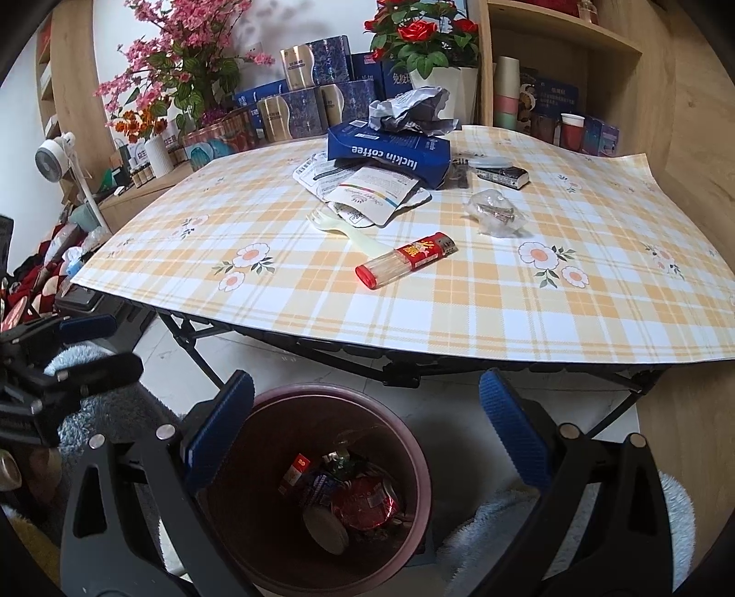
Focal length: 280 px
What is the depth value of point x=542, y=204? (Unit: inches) About 11.0 inches from the camera.
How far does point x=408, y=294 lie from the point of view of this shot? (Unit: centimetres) Around 19.8 centimetres.
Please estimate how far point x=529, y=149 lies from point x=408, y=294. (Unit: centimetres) My estimate is 48.3 centimetres.
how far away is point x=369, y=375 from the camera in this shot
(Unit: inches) About 13.9 inches from the camera.
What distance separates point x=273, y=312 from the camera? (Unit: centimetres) Depth: 19.9 centimetres.
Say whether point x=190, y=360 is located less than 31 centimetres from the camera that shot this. No
